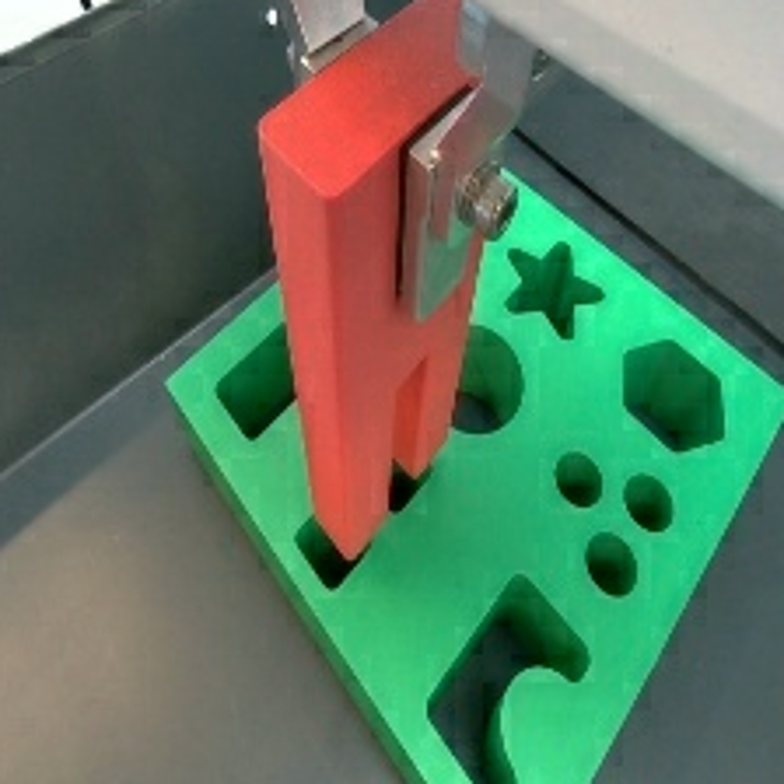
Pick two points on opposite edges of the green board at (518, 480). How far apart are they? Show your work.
Real size ≈ 24.4 cm
Edges: (307, 617), (730, 344)
Size in the image = √((730 - 307)² + (617 - 344)²) = 503 px
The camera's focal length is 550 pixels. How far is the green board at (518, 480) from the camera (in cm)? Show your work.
Depth = focal length × real size / size in the image = 550 × 24.4 / 503 = 26.7 cm
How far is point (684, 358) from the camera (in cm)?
29.1
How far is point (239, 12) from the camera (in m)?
0.32
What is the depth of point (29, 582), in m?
0.29
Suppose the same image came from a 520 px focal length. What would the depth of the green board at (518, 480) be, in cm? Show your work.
Depth = focal length × real size / size in the image = 520 × 24.4 / 503 = 25.2 cm
